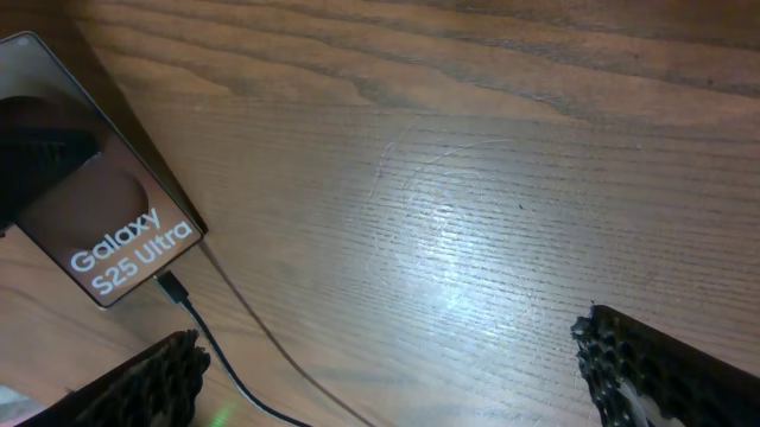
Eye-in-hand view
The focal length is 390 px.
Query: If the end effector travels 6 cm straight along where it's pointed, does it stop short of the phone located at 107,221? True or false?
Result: true
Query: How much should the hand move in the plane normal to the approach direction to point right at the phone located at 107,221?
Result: 17.8 cm left and 3.9 cm down
